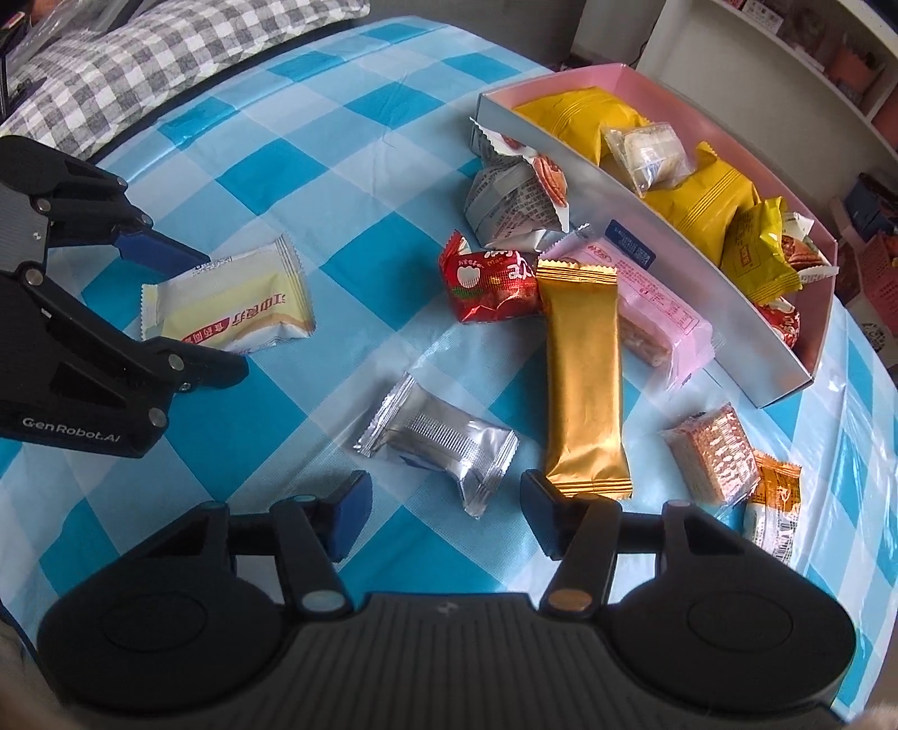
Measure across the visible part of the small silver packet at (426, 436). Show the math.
True size ≈ 5.7 cm
Endpoints: (378, 410), (501, 478)
Size in the image = sqrt((501 - 378)^2 + (478 - 410)^2) = 141 px
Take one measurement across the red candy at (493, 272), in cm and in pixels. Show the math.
True size ≈ 3.8 cm
Endpoints: (444, 282), (530, 266)
Size in the image = sqrt((530 - 444)^2 + (282 - 266)^2) = 87 px
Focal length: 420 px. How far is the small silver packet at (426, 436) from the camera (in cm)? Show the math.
Depth = focal length * true size / size in the image = 420 * 5.7 / 141 = 17.0 cm
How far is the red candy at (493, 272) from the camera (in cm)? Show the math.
Depth = focal length * true size / size in the image = 420 * 3.8 / 87 = 18.3 cm
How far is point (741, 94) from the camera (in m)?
0.710
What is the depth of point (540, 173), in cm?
17.2
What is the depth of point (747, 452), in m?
0.164
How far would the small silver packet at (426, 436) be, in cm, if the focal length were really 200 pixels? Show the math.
Depth = focal length * true size / size in the image = 200 * 5.7 / 141 = 8.1 cm
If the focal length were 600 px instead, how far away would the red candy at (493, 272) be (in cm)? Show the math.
Depth = focal length * true size / size in the image = 600 * 3.8 / 87 = 26.2 cm
